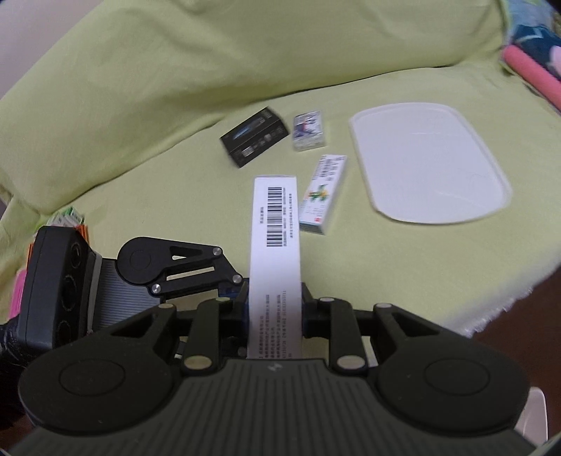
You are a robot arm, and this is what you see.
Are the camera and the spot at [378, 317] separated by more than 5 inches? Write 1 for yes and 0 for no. 0
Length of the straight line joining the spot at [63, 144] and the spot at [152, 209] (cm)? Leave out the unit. 39.0
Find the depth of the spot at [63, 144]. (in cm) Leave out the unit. 53.5
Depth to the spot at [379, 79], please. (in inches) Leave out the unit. 22.7
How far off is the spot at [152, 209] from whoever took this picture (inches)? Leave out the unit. 20.3
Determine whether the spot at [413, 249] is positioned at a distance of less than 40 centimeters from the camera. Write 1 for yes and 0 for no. 1
